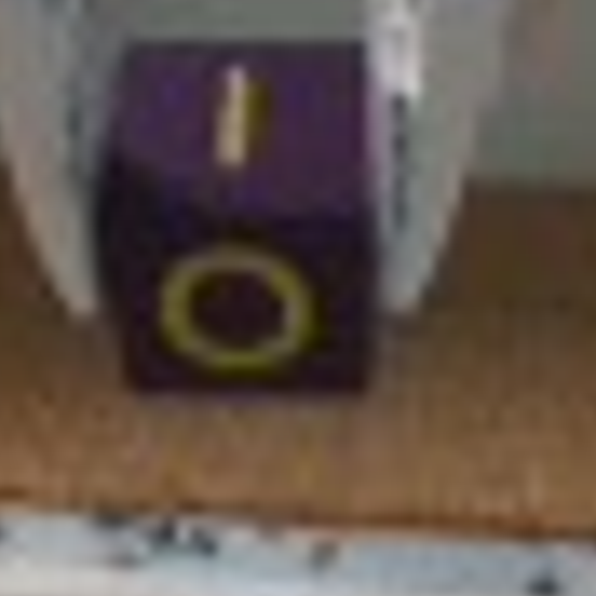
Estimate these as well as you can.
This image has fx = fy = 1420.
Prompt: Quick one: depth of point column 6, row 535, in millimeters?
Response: I'd estimate 263 millimeters.

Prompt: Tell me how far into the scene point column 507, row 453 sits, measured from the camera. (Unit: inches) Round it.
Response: Depth: 11 inches.

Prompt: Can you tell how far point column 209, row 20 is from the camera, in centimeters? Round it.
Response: 53 centimeters or so.

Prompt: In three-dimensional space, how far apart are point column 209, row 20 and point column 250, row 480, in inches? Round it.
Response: About 12 inches.

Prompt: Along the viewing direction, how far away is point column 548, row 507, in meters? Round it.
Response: Roughly 0.26 meters.

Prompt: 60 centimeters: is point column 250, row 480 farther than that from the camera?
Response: No

